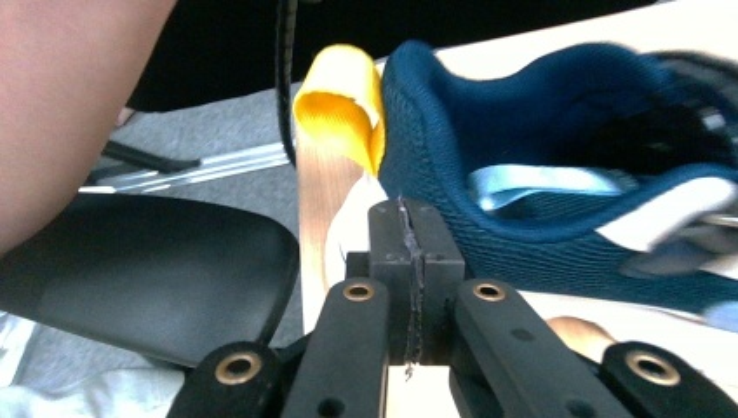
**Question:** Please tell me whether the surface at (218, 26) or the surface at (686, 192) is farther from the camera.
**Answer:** The surface at (218, 26), it's more distant.

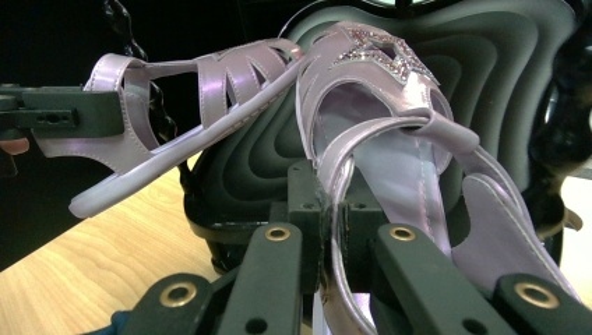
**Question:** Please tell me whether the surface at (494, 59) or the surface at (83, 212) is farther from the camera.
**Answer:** The surface at (494, 59), it's more distant.

